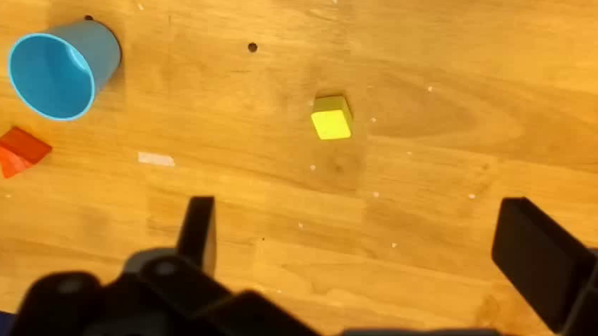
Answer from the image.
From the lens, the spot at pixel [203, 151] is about 54.8 centimeters away.
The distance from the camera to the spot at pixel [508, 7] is 44.1 centimeters.
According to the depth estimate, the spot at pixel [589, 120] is 48.1 centimeters from the camera.
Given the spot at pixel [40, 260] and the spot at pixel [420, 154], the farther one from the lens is the spot at pixel [40, 260].
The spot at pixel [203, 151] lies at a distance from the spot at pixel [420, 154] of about 22.2 centimeters.
